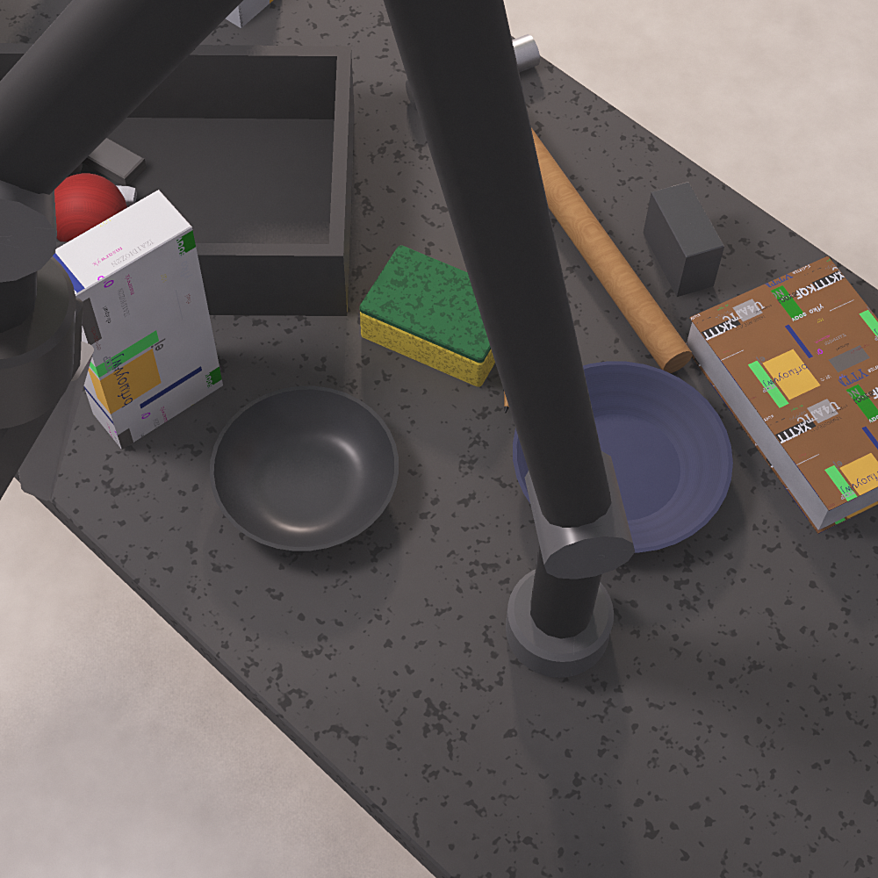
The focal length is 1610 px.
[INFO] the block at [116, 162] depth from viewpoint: 126 cm
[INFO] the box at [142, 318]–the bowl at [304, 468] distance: 17 cm
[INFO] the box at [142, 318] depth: 105 cm
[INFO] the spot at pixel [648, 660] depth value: 107 cm
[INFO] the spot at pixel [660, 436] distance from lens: 115 cm
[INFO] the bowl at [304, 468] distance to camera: 114 cm
